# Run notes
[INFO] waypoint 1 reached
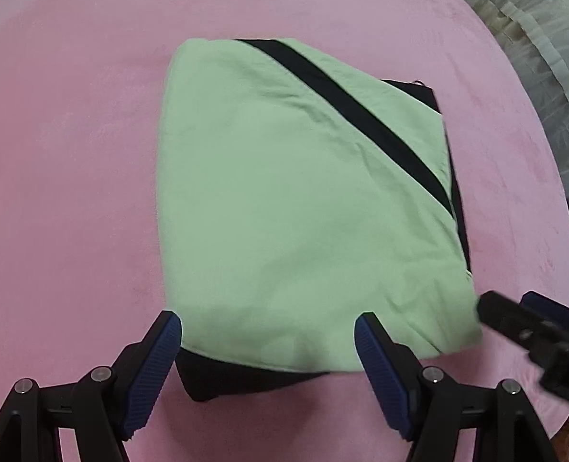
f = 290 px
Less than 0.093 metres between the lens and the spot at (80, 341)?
no

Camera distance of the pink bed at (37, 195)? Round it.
0.24 metres

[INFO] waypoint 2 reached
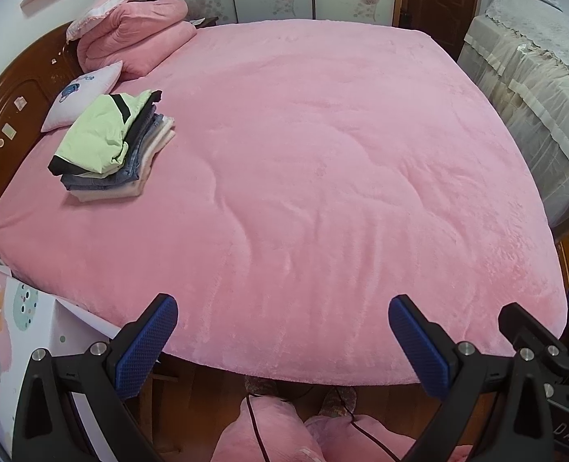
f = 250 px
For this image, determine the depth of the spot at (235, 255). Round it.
0.49 metres

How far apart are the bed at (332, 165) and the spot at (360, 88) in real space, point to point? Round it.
0.42 metres

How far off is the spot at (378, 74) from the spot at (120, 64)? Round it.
1.34 metres

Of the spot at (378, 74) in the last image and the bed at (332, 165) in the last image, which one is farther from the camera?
the spot at (378, 74) in the last image

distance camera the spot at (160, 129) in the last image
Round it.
0.67 metres

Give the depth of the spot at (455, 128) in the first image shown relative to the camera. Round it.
0.36 metres

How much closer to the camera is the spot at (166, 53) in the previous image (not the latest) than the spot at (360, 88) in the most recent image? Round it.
0.46 metres

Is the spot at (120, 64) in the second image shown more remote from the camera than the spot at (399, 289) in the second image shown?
yes

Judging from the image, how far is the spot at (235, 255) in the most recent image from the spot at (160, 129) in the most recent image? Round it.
0.49 metres

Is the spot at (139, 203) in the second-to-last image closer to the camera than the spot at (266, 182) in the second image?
yes

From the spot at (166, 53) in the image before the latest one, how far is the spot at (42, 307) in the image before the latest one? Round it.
0.33 metres

